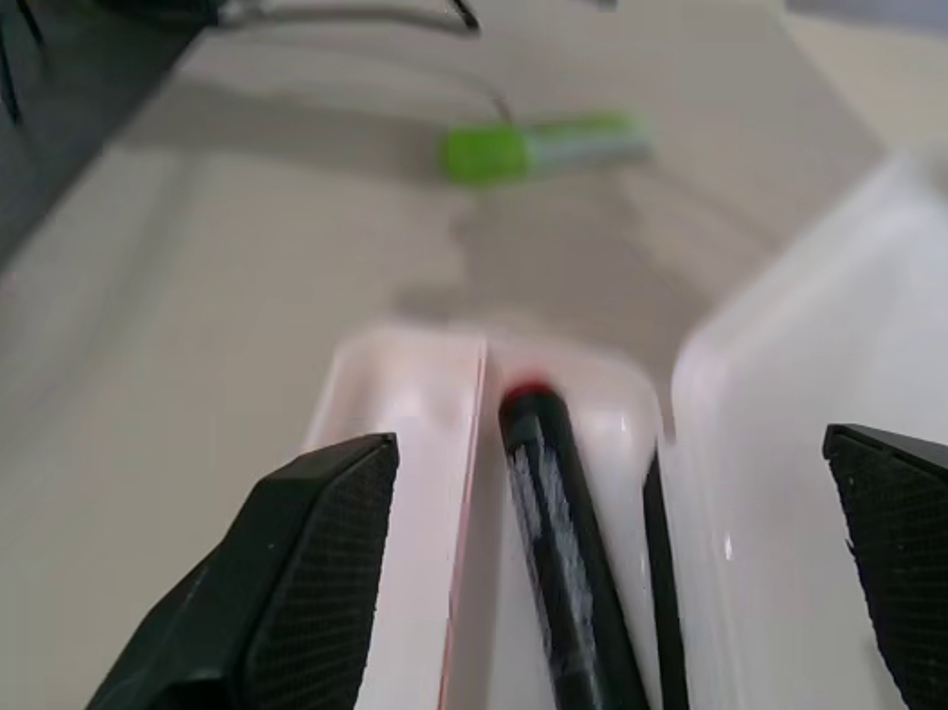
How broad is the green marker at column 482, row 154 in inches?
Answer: 0.8 inches.
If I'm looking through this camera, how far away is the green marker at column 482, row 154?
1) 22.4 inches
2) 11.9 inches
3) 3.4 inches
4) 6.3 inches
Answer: 2
